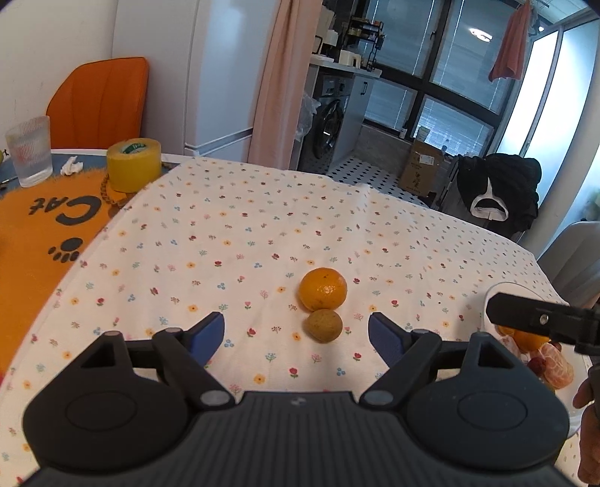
(1) Jaw opening for the whole orange at (323, 288)?
[a] 0.027 meters [b] 0.040 meters
Solution: b
(2) In this image, which is closer: the plate at (509, 286) or the whole orange at (323, 288)?
[a] the plate [b] the whole orange
Solution: b
